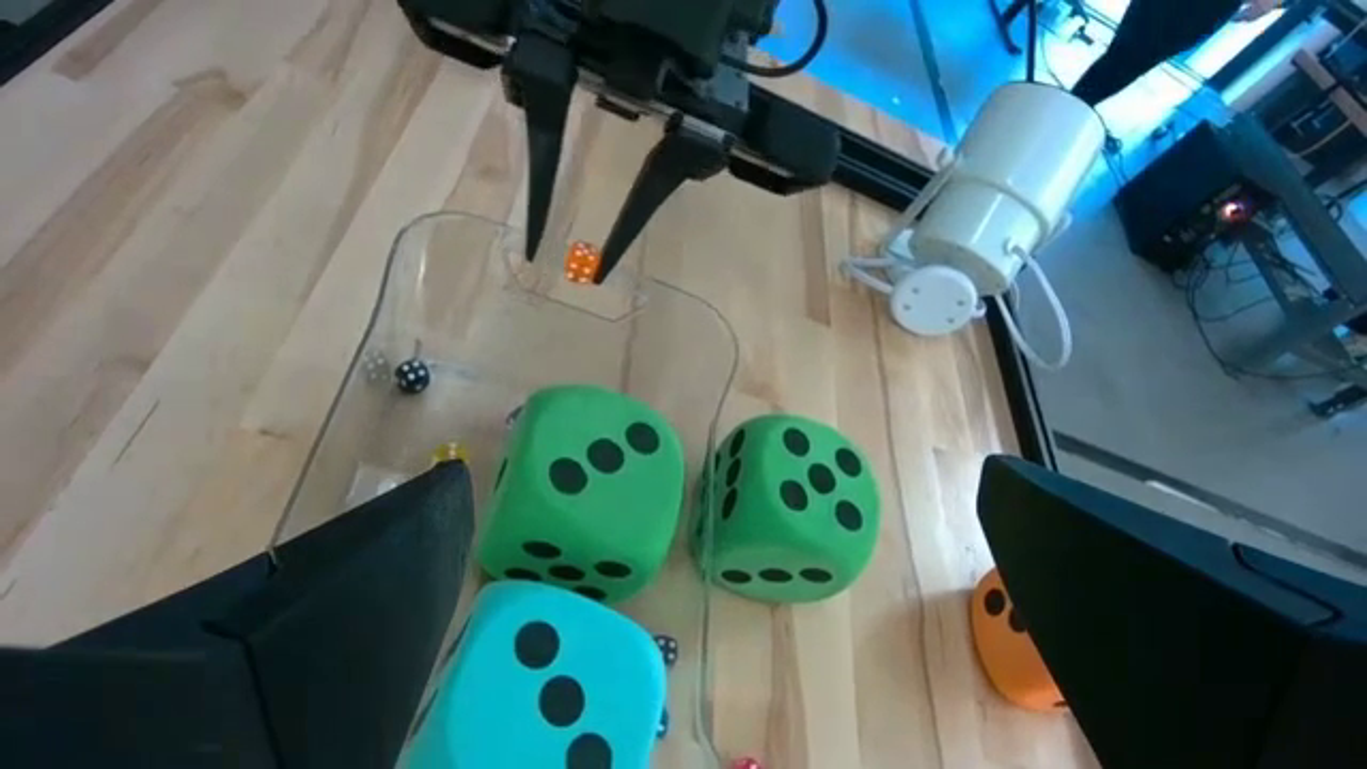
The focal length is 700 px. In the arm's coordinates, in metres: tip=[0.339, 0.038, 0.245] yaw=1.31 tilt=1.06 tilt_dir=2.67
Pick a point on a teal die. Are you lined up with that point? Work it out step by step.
Teal die: pixel (547, 701)
Spot straight below the gripper: (525, 730)
Error right in the picture ≈ 0.008 m
Error up in the picture ≈ 0.010 m
Picture right, in the arm's axes = (cos(yaw), sin(yaw)) = (cos(1.31), sin(1.31)) = (0.258, 0.966)
Picture up, in the arm's axes = (-sin(yaw), cos(yaw)) = (-0.966, 0.258)
Move = error right × picture right + error up × picture up = 0.008 × (0.258, 0.966) + 0.010 × (-0.966, 0.258) = (-0.008, 0.010) m
New position = tip + move = (0.339, 0.038) + (-0.008, 0.010) = (0.331, 0.048) m
Distance to move = √((-0.008)² + 0.010²) = 0.013 m
Lined up (within 0.02 m)? 0.013 < 0.02, so yes
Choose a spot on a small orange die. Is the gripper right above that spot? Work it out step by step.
Small orange die: pixel (582, 259)
Spot straight below the gripper: (525, 730)
Error right in the picture ≈ -0.010 m, ignoring height (the point only appears right of the landing spot because of the viewpoint)
Error up in the picture ≈ 0.180 m
Picture right, in the arm's axes = (cos(yaw), sin(yaw)) = (cos(1.31), sin(1.31)) = (0.258, 0.966)
Picture up, in the arm's axes = (-sin(yaw), cos(yaw)) = (-0.966, 0.258)
Move = error right × picture right + error up × picture up = -0.010 × (0.258, 0.966) + 0.180 × (-0.966, 0.258) = (-0.176, 0.037) m
New position = tip + move = (0.339, 0.038) + (-0.176, 0.037) = (0.163, 0.075) m
Distance to move = √((-0.176)² + 0.037²) = 0.180 m
Lined up (within 0.02 m)? 0.180 ≥ 0.02, so no
